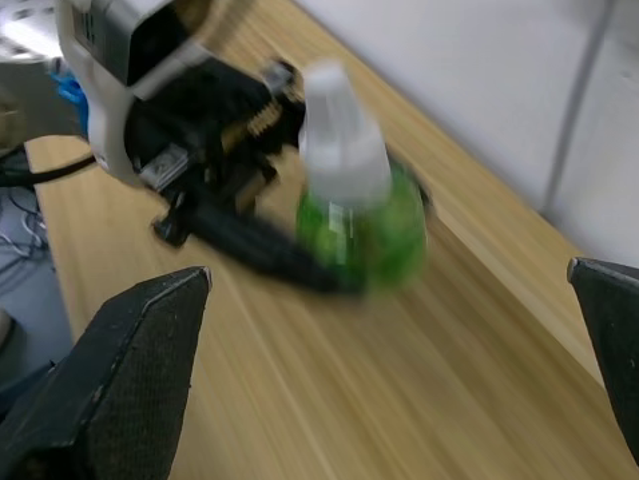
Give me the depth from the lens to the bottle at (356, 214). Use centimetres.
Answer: 17.9 centimetres
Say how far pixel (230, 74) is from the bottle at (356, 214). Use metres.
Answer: 0.083 metres
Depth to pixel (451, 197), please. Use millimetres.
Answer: 346 millimetres
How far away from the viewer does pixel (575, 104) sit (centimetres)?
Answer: 28.1 centimetres
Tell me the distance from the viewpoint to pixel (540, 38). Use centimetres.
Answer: 27.9 centimetres
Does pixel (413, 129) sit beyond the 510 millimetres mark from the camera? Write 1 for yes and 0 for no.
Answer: 0
